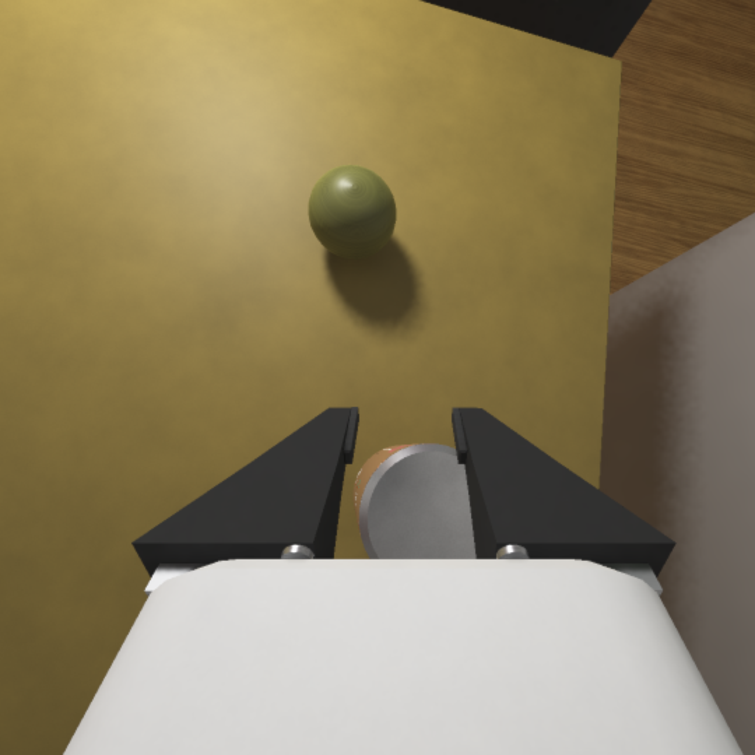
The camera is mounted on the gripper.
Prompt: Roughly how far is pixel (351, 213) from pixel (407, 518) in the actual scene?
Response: 20.3 cm

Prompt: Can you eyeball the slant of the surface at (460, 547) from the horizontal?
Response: 0°

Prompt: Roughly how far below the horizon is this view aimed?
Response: 79°

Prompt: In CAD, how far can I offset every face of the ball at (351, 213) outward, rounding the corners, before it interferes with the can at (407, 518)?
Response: 14.5 cm

